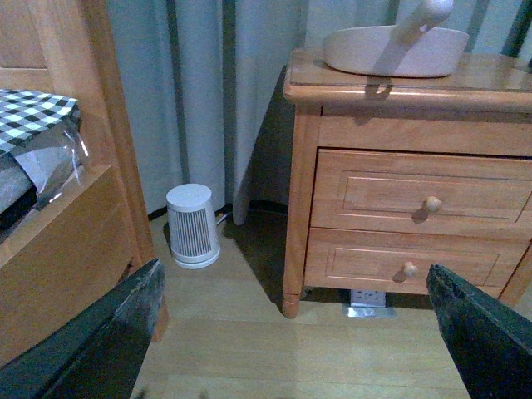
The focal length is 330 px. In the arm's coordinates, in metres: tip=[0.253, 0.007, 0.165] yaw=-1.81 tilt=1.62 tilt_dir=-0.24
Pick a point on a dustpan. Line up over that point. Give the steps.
Dustpan: pixel (396, 48)
Going straight down, the gripper lands: below the image
Gap right in the image ~ 0.164 m
Gap up in the image ~ 0.408 m
Image right, in the arm's axes = (cos(yaw), sin(yaw)) = (cos(-1.81), sin(-1.81)) = (-0.237, -0.972)
Image up, in the arm's axes = (-sin(yaw), cos(yaw)) = (0.972, -0.237)
Move = gap right * image right + gap up * image up = 0.164 * (-0.237, -0.972) + 0.408 * (0.972, -0.237) = (0.358, -0.256) m
New position = tip + move = (0.253, 0.007) + (0.358, -0.256) = (0.611, -0.249) m
Length of the move = sqrt(0.358**2 + (-0.256)**2) = 0.440 m
Lined up already (within 0.02 m)? 0.440 >= 0.02, so no
